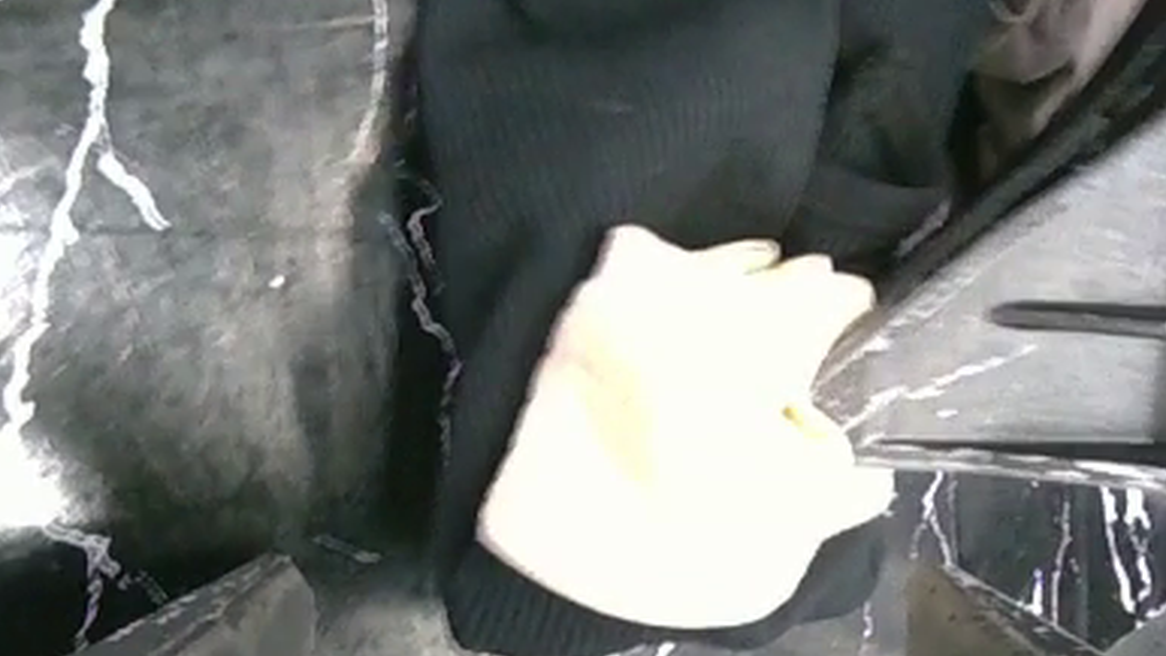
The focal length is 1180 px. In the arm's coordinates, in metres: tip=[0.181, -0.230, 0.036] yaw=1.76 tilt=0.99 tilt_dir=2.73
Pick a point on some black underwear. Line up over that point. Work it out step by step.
Black underwear: pixel (644, 40)
Where the gripper would land: (565, 586)
Gap right in the image ≈ 0.012 m
Gap up in the image ≈ 0.071 m
Image right, in the arm's axes = (cos(yaw), sin(yaw)) = (cos(1.76), sin(1.76)) = (-0.188, 0.982)
Image up, in the arm's axes = (-sin(yaw), cos(yaw)) = (-0.982, -0.188)
Move = gap right * image right + gap up * image up = 0.012 * (-0.188, 0.982) + 0.071 * (-0.982, -0.188) = (-0.072, -0.002) m
Goal = tip + move = (0.181, -0.230) + (-0.072, -0.002) = (0.109, -0.232) m
Length of the move = sqrt((-0.072)^2 + (-0.002)^2) = 0.072 m
Lined up to begin with (within 0.02 m)? 0.072 >= 0.02, so no
